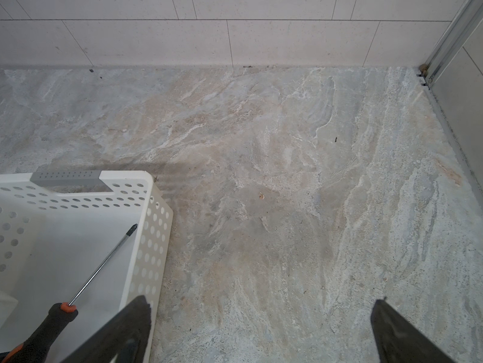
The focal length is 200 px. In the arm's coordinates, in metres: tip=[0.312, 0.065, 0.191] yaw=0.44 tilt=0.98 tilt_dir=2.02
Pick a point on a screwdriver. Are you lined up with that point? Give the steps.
Screwdriver: pixel (37, 343)
Spot straight below the gripper: (274, 309)
Offset right in the picture ~ -0.250 m
Offset up in the picture ~ -0.031 m
Picture right, in the arm's axes = (cos(yaw), sin(yaw)) = (cos(0.44), sin(0.44)) = (0.905, 0.426)
Picture up, in the arm's axes = (-sin(yaw), cos(yaw)) = (-0.426, 0.905)
Move = offset right * picture right + offset up * picture up = -0.250 * (0.905, 0.426) + (-0.031) * (-0.426, 0.905) = (-0.213, -0.135) m
Goal = tip + move = (0.312, 0.065) + (-0.213, -0.135) = (0.099, -0.070) m
Length of the move = sqrt((-0.213)**2 + (-0.135)**2) = 0.252 m
Lined up (within 0.02 m)? 0.252 >= 0.02, so no
